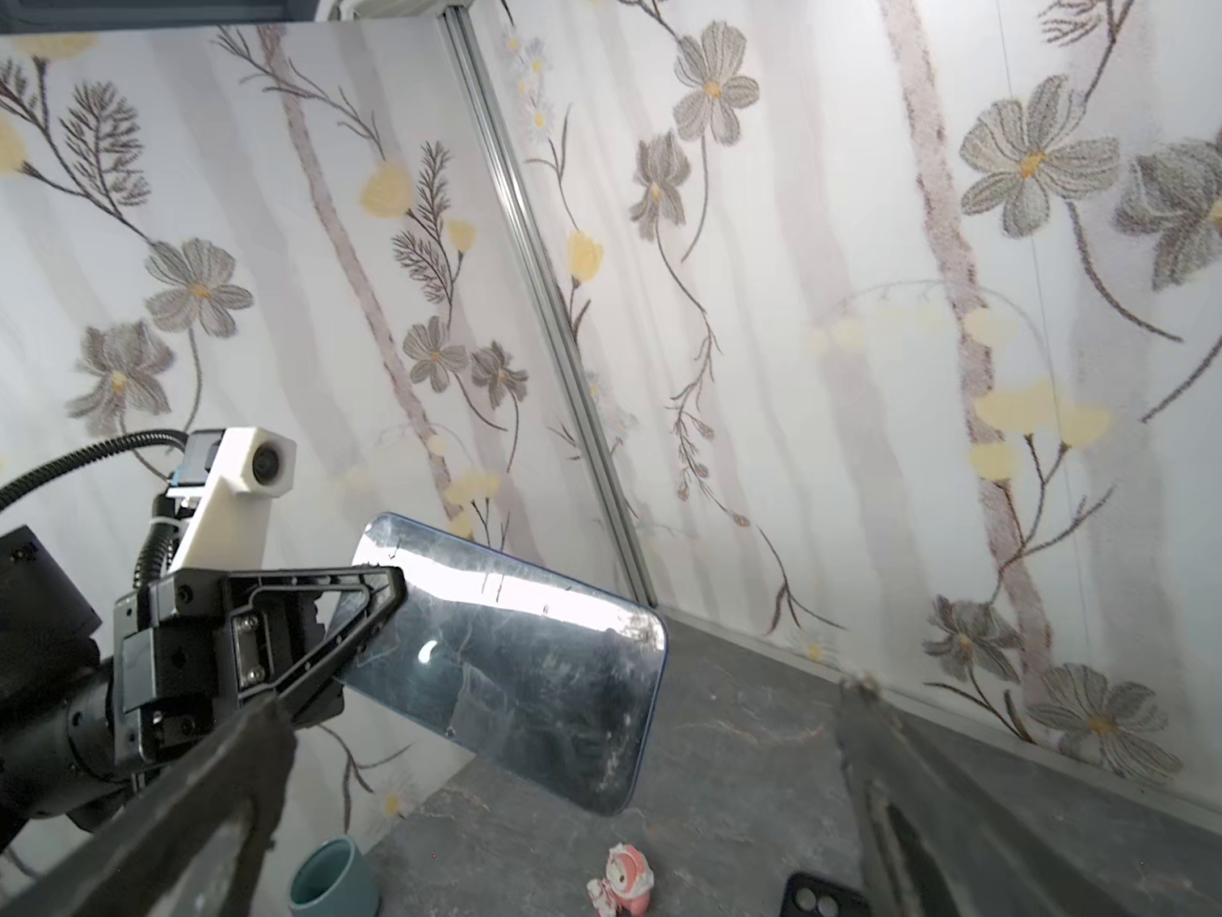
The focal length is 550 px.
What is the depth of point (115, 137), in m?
0.594
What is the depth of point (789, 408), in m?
0.650
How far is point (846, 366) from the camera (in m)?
0.581
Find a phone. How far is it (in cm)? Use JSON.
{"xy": [521, 669], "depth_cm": 21.6}
